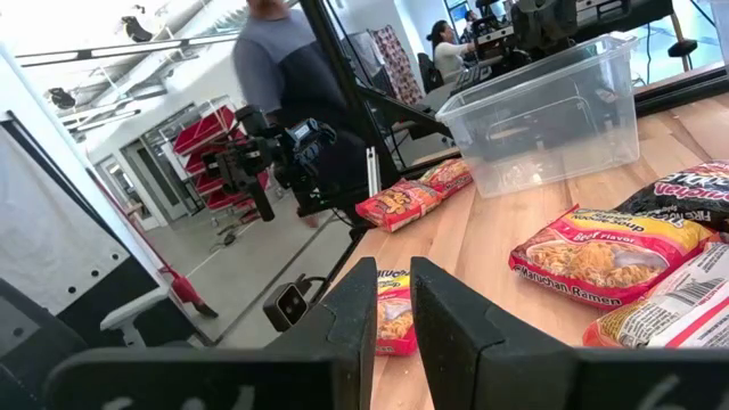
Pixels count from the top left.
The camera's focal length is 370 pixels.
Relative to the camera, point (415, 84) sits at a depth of 17.7 feet.
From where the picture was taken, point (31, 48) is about 11.3 feet away.
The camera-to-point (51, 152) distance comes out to 7.5 feet.
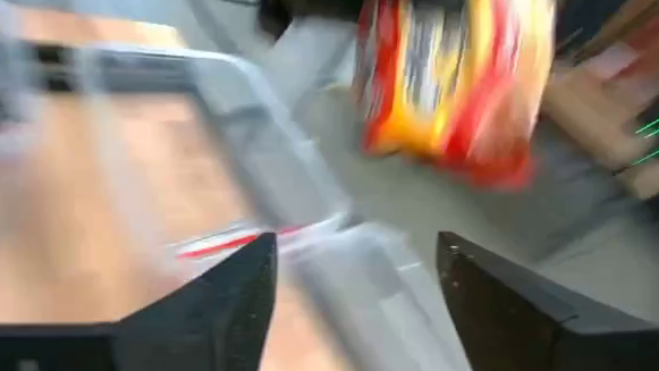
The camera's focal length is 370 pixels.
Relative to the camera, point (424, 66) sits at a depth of 0.6 feet.
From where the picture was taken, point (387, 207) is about 6.6 feet away.
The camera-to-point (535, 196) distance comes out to 8.7 feet.
